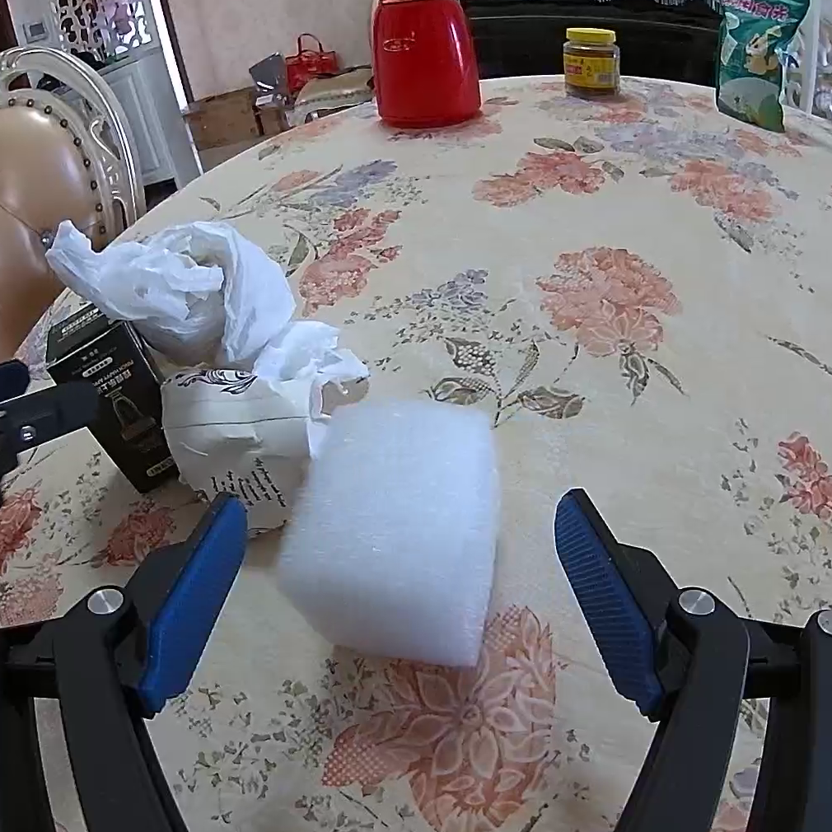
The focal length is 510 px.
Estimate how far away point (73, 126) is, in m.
0.492
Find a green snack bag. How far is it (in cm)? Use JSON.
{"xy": [765, 11], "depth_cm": 43.8}
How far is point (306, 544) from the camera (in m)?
0.127
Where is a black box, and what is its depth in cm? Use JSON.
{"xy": [97, 350], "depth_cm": 17.6}
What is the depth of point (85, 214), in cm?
54.4
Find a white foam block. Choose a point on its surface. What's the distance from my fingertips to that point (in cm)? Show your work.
Where the fingertips would meet: pixel (404, 512), depth ≈ 12.9 cm
White foam block: pixel (390, 543), depth ≈ 12.4 cm
Ahead = object depth - fingertip depth = 12.4 - 12.9 = -0.5 cm
Right of the fingertips ≈ -0.4 cm
Down from the fingertips ≈ 0.7 cm
Total distance = sqrt(ahead^2 + right^2 + down^2) = sqrt((-0.5)^2 + (-0.4)^2 + 0.7^2) = 0.9 cm
